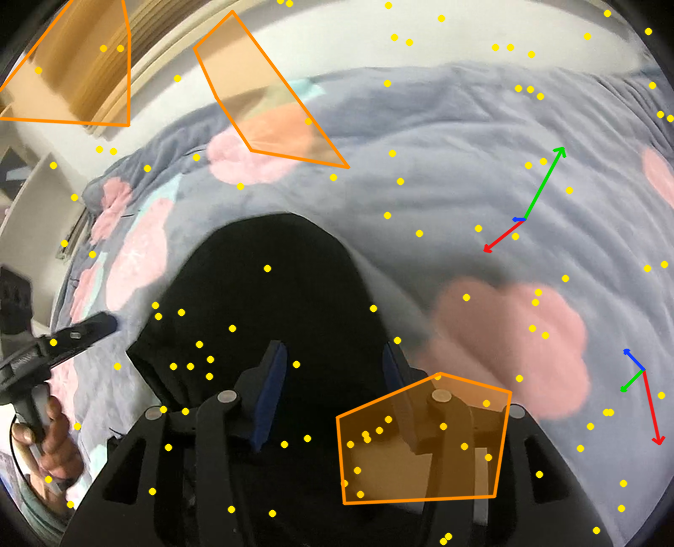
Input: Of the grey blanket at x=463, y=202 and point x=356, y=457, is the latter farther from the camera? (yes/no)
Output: No.
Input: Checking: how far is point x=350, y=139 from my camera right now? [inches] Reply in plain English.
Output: From the viewpoint of this photo, point x=350, y=139 is 11.9 inches away.
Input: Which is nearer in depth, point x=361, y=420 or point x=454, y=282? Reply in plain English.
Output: The nearer to the camera, of point x=361, y=420 and point x=454, y=282, is point x=361, y=420.
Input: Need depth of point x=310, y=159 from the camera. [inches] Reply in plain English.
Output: The distance between the lens and point x=310, y=159 is 12.3 inches.
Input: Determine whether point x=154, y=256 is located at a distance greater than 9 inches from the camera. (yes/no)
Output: Yes.
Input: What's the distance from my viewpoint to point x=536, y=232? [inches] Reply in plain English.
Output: From where the picture was taken, point x=536, y=232 is about 6.8 inches away.
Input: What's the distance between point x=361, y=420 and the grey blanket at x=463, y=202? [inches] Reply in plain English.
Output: The distance of point x=361, y=420 from the grey blanket at x=463, y=202 is about 7.9 inches.
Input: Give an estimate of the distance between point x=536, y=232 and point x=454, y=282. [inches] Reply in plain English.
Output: Point x=536, y=232 and point x=454, y=282 sit about 3.7 inches from each other.
